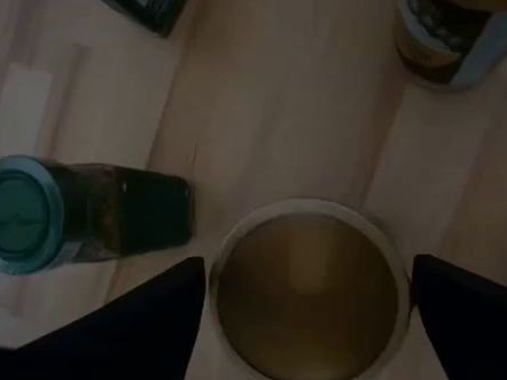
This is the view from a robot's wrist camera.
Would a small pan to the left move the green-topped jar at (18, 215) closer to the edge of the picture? no
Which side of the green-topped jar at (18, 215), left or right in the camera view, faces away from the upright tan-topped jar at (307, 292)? left
